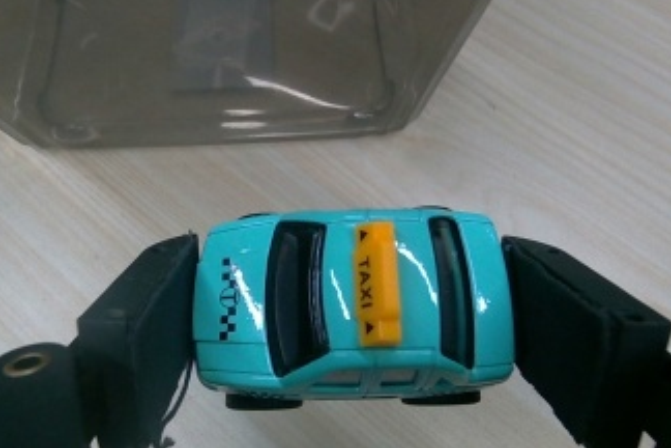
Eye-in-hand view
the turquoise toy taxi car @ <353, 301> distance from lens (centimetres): 7.6
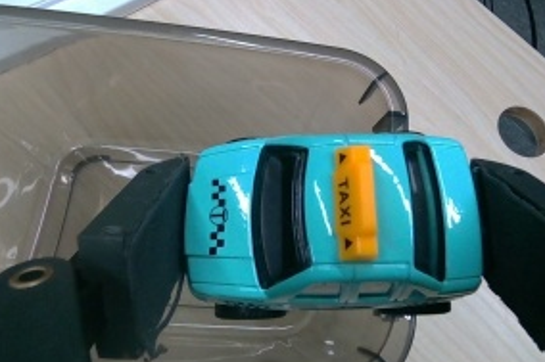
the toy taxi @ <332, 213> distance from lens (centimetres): 7.8
